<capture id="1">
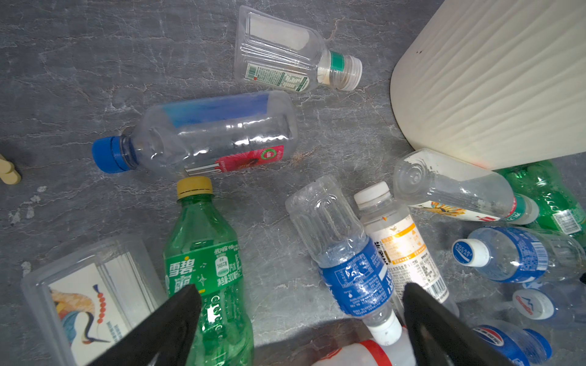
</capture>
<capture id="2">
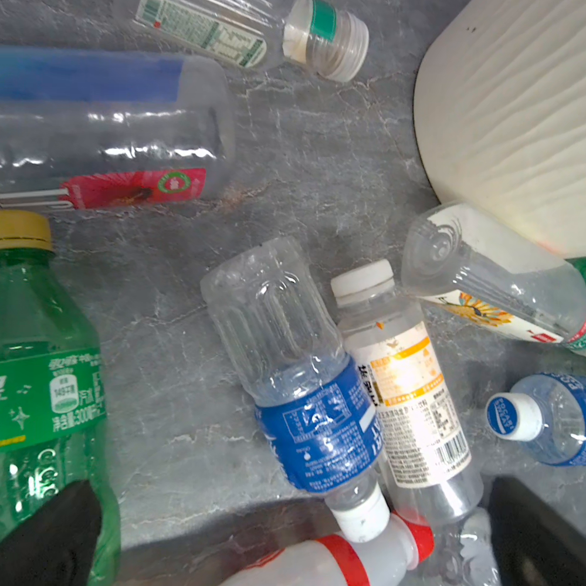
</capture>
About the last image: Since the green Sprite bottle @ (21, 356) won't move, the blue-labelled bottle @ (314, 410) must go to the left in the image to meet it.
